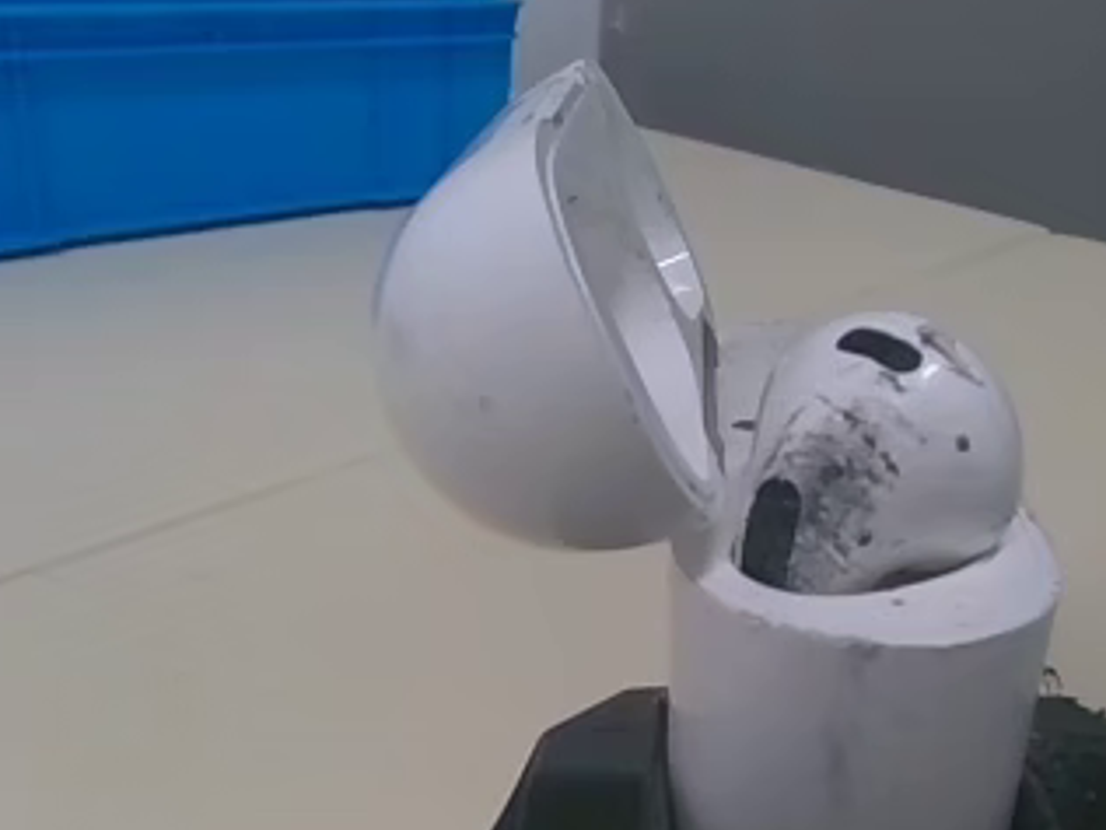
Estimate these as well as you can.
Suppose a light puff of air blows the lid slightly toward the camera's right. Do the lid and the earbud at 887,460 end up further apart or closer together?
closer together
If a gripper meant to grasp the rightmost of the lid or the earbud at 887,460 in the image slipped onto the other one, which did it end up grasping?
the lid
